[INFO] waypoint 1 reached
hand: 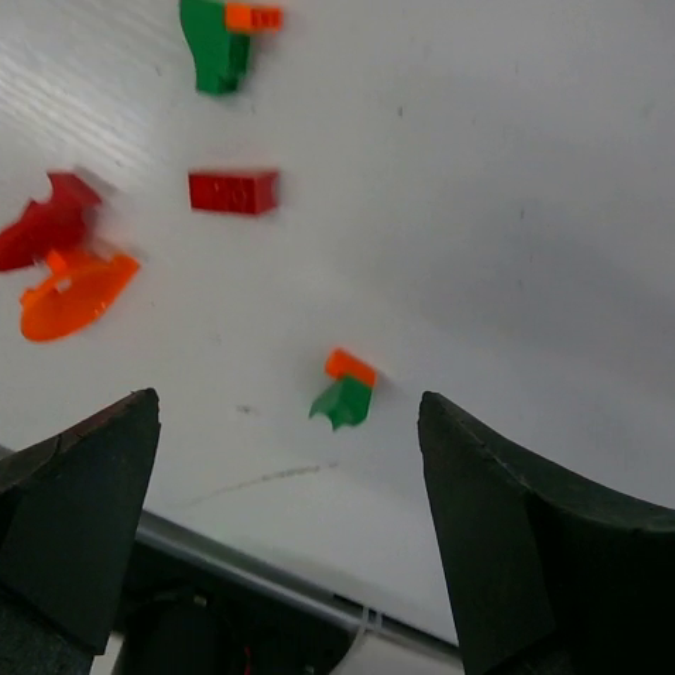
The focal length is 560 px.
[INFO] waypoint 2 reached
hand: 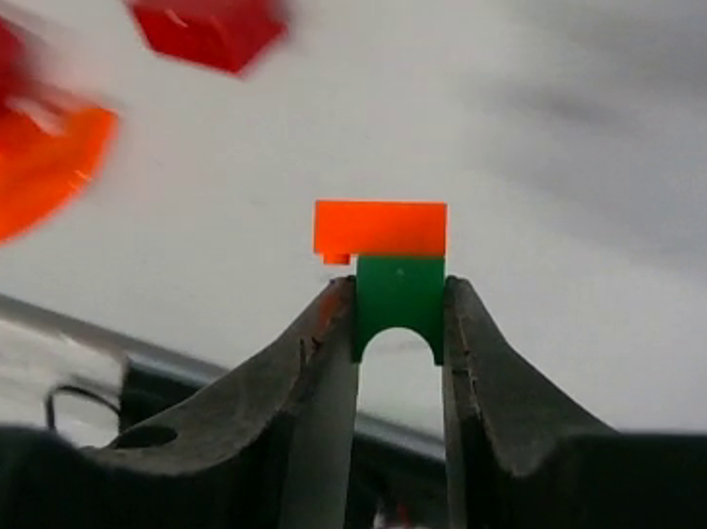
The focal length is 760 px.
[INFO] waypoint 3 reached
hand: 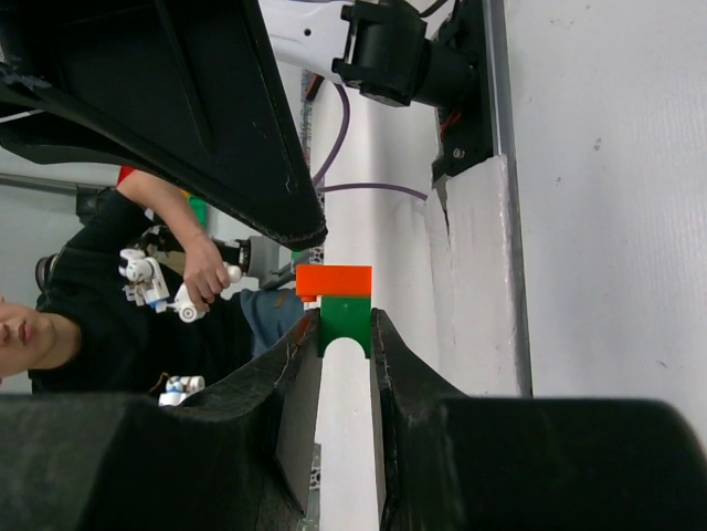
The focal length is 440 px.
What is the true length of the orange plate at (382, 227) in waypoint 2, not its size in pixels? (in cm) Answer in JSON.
{"result_cm": 2.4}
